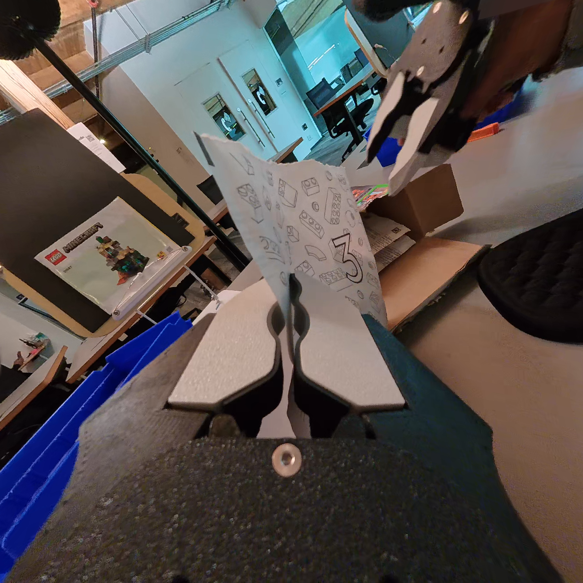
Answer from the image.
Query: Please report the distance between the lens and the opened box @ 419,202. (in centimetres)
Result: 32.2 centimetres
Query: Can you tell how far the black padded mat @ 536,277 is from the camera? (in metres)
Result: 0.215 metres
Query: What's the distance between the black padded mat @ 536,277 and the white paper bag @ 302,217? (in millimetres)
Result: 220 millimetres
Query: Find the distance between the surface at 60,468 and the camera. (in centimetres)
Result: 21.1 centimetres
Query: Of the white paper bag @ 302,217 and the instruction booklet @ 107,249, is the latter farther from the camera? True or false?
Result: True
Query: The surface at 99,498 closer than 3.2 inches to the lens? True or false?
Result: True
